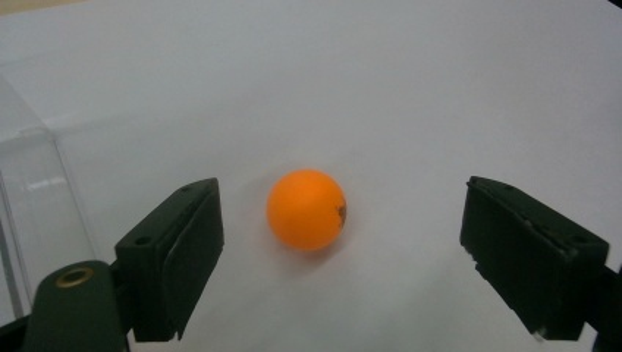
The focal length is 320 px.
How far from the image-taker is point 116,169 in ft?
0.582

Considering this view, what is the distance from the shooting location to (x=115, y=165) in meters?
0.179

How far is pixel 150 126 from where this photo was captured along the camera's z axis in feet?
0.638

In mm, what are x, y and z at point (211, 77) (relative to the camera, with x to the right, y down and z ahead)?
(-70, -70, 223)

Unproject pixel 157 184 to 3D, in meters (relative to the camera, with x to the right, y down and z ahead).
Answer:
(-0.085, 0.004, 0.177)

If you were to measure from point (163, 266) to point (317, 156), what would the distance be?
146 millimetres

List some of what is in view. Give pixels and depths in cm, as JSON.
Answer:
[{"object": "ball", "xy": [305, 211], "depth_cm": 14.4}]

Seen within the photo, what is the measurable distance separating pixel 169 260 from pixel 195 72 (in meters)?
0.187

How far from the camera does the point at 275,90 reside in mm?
226

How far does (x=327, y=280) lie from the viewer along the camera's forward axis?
0.165 meters

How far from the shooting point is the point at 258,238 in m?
0.170

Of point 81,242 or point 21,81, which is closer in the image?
point 81,242

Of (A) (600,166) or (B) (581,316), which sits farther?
(A) (600,166)

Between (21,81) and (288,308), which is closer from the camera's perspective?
(288,308)

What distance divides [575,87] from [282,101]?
0.873 feet

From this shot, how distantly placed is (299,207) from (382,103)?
0.419ft

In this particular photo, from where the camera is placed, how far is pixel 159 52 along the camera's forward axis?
8.89 inches

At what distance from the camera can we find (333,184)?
0.154m
